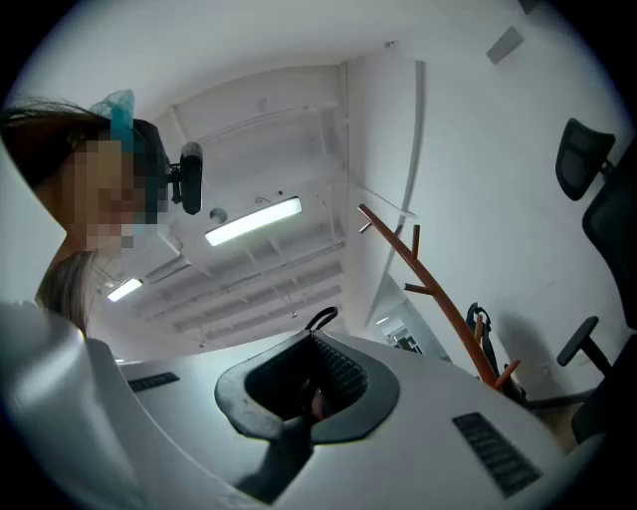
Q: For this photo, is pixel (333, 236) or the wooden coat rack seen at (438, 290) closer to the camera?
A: The wooden coat rack seen at (438, 290)
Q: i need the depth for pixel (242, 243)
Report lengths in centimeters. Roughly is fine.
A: 225 cm
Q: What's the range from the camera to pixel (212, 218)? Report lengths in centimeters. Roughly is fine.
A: 134 cm
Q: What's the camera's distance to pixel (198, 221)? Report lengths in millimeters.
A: 1666 mm
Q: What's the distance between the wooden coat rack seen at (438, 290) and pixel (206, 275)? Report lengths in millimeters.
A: 3143 mm
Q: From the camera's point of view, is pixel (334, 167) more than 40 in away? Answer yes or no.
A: Yes
